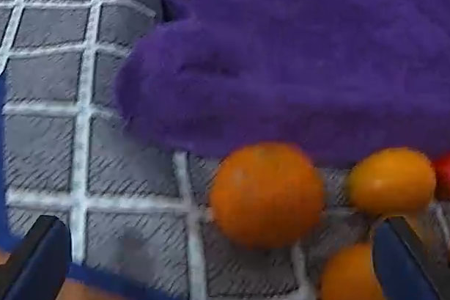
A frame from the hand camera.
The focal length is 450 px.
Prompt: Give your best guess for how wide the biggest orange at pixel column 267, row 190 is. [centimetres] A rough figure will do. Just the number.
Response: 4

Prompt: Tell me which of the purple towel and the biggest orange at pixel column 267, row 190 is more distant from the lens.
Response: purple towel

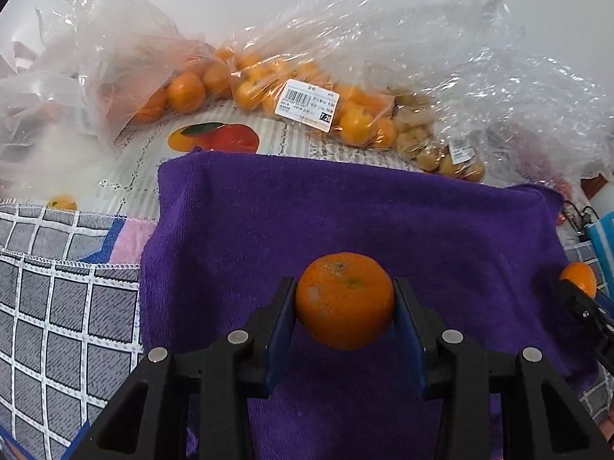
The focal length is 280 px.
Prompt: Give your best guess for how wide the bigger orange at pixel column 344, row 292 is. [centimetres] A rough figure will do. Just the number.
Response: 4

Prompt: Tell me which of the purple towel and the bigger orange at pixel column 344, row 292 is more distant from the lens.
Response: purple towel

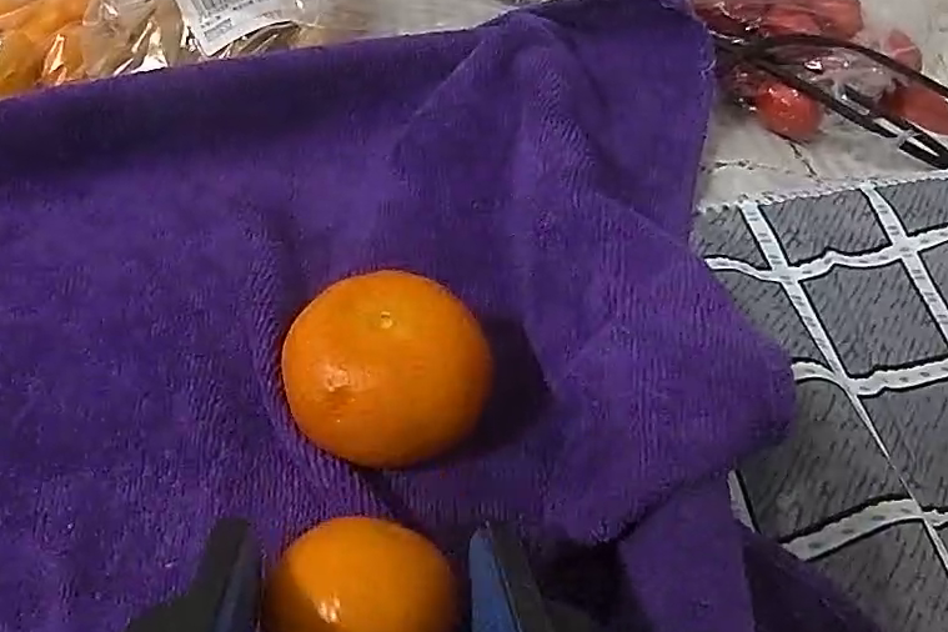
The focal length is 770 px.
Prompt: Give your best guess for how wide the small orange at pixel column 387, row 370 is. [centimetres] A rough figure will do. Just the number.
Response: 4

